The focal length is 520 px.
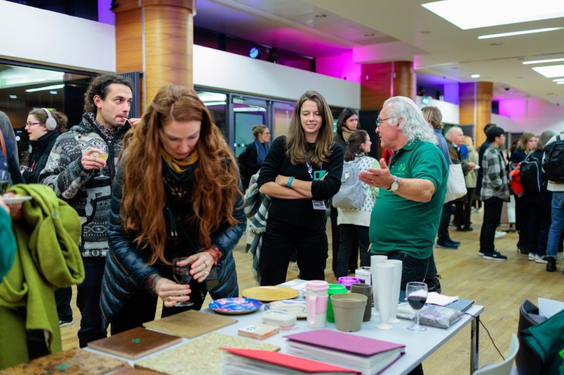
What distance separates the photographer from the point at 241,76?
7.98m

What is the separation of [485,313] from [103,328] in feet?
10.2

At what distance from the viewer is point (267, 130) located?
298 inches

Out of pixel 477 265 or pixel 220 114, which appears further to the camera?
pixel 220 114

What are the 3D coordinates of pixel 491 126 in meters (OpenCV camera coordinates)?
(2.81, -0.81, 6.96)

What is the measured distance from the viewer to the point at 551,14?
7199mm

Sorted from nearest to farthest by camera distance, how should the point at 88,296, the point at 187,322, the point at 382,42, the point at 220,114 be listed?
1. the point at 187,322
2. the point at 88,296
3. the point at 220,114
4. the point at 382,42

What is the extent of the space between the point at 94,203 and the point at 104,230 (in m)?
0.13

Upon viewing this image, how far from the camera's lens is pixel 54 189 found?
225 cm

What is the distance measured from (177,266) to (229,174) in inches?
16.8

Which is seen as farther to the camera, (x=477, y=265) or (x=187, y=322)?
(x=477, y=265)

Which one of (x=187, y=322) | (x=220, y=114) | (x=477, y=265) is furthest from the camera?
(x=220, y=114)

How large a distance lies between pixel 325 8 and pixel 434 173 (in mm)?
5146

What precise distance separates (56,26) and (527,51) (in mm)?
8265

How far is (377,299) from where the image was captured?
1684 mm

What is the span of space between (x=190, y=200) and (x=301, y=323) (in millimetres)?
576

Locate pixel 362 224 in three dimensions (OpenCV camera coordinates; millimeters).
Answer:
(692, 321, 4488)

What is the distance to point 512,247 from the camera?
7148 millimetres

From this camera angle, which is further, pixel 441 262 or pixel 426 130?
pixel 441 262

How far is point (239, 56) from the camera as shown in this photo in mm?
7961

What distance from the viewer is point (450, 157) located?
19.3 ft

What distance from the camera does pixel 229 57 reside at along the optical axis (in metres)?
7.75

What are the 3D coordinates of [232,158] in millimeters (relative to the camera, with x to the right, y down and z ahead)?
(-189, -111, 1978)
